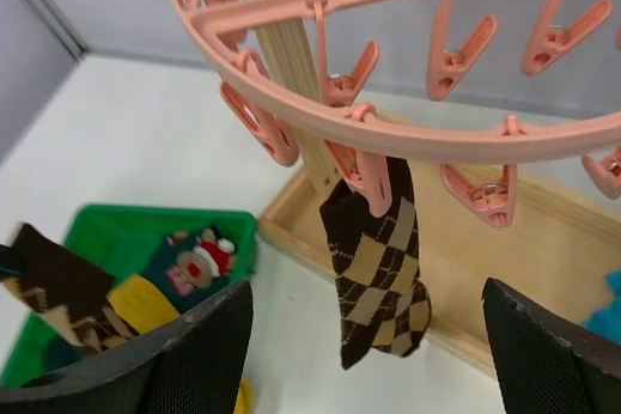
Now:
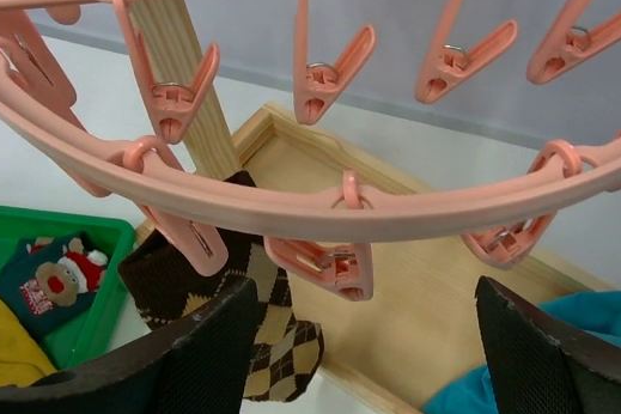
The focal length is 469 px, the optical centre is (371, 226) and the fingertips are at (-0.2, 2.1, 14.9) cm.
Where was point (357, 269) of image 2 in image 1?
[506, 196]
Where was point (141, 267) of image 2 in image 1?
[335, 209]
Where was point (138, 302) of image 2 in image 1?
[330, 237]
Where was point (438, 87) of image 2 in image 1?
[542, 61]
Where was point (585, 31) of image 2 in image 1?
out of view
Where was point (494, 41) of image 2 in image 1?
[590, 17]
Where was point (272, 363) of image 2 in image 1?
[397, 315]
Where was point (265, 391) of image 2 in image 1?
[389, 342]
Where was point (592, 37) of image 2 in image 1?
out of view
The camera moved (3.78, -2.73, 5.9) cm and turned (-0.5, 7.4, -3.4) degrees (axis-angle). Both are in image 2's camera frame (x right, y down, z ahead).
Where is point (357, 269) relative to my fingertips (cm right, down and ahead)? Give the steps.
Match in image 1: (506, 196)
Lens distortion: small
Corrected for the turn = (506, 196) rotated by (0.5, -7.4, 3.4) degrees = (444, 199)
Shift in x = 444 - 357 = 87 px
Pixels from centre = 444 - 371 = 73 px
Depth = (focal length * move right - pixels from centre * move ahead) / shift = (469 * 3.78 - 73 * 5.9) / 87 = (1772.82 - 430.7) / 87 = 1342.12 / 87 = 15.4 cm
Right of the camera = (x - centre x) * depth / focal length = (357 - 371) * 15.4 / 469 = -0.5 cm
Down from the camera = (y - centre y) * depth / focal length = (269 - 226) * 15.4 / 469 = 1.4 cm
From the fingertips = (right, down, depth) - fingertips = (-0.5, 1.4, 15.4) - (-0.2, 2.1, 14.9) = (-0.3, -0.7, 0.5) cm
If I closed now, would that point be between the fingertips? maybe
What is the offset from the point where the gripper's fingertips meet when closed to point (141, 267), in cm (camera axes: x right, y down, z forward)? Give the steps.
Match in image 1: (335, 209)
Lens distortion: small
Corrected for the turn = (335, 209) rotated by (0.5, -7.4, 3.4) degrees = (274, 201)
Shift in x = 274 - 141 = 133 px
Pixels from centre = 274 - 371 = -97 px
Depth = (focal length * move right - pixels from centre * move ahead) / shift = (469 * 3.78 - (-97) * 5.9) / 133 = (1772.82 - (-572.3)) / 133 = 2345.12 / 133 = 17.6 cm
Right of the camera = (x - centre x) * depth / focal length = (141 - 371) * 17.6 / 469 = -8.6 cm
Down from the camera = (y - centre y) * depth / focal length = (267 - 226) * 17.6 / 469 = 1.5 cm
From the fingertips = (right, down, depth) - fingertips = (-8.6, 1.5, 17.6) - (-0.2, 2.1, 14.9) = (-8.4, -0.6, 2.7) cm
If I closed now, would that point be between the fingertips? no
